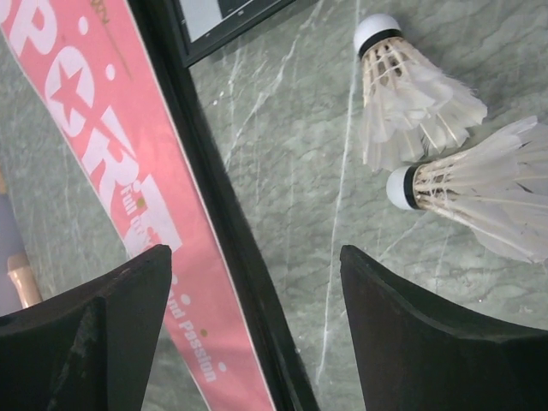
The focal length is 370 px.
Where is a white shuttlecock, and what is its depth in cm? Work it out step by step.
Pixel: (491, 187)
Edges: (468, 150), (511, 258)
Size in the image = √((511 − 468)² + (258 − 150)²) = 116 px
True size ≈ 5.6 cm
Distance from the camera = focal length × true size ÷ size in the image = 370 × 5.6 ÷ 116 = 17.9 cm
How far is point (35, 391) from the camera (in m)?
0.062
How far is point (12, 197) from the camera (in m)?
0.671
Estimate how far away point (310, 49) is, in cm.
25.5
